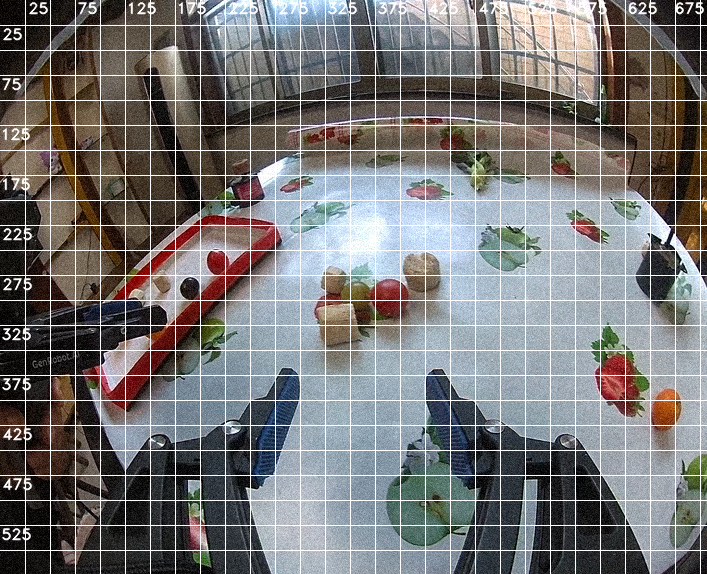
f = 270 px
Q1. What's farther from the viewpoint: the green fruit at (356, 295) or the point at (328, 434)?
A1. green fruit at (356, 295)

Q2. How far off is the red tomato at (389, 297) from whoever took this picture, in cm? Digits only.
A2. 22.4

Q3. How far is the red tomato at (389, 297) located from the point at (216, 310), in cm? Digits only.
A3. 19.7

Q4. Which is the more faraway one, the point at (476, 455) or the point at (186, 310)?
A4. point at (186, 310)

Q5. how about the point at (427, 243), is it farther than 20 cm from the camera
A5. yes

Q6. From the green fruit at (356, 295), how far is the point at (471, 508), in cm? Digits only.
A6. 19.0

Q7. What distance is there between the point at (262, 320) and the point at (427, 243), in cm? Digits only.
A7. 20.0

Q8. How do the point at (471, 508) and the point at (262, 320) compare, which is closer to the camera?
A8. point at (471, 508)

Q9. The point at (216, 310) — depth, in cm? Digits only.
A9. 28.0

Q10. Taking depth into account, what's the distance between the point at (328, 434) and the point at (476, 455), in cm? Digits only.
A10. 12.9

